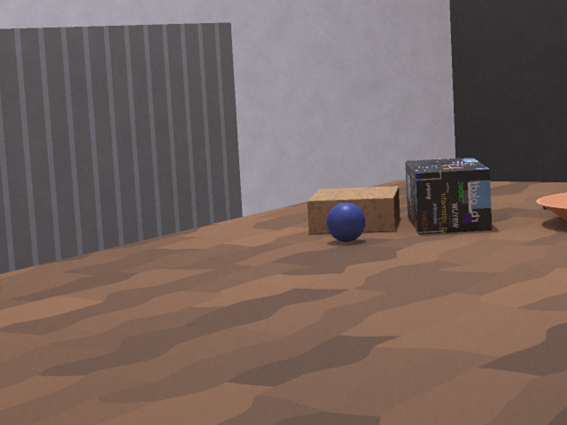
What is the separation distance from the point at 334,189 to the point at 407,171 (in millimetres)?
85

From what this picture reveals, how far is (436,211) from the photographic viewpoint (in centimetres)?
133.5

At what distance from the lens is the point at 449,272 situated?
1114 millimetres

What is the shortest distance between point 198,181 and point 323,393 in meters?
1.220

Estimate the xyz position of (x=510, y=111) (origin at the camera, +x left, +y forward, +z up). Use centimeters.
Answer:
(-34.7, 197.7, 15.5)

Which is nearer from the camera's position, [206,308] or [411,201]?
[206,308]

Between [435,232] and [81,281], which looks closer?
[81,281]

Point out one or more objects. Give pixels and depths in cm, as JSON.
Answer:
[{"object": "ball", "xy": [345, 222], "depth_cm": 129.4}]

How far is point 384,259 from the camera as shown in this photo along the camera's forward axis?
3.922 feet

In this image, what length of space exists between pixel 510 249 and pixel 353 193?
0.251 metres

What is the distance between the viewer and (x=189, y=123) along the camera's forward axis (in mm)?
1930

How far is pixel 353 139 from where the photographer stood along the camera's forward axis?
4.428 meters

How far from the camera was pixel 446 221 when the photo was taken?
52.63 inches

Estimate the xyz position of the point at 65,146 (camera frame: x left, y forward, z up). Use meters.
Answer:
(0.289, 1.715, 0.087)

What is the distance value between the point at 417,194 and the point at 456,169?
0.158 feet

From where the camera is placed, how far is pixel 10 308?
41.80 inches

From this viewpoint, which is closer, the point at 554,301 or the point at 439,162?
the point at 554,301

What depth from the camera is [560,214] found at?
1.325m
